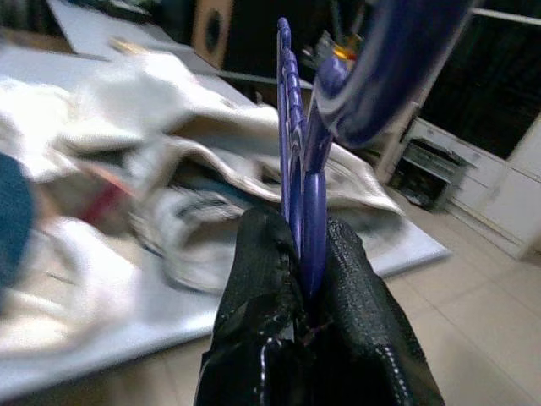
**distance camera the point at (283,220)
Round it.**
8cm

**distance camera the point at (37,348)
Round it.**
20cm

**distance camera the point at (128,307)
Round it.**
24cm

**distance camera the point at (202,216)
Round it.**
26cm

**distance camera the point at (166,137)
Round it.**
35cm

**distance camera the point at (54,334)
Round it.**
21cm

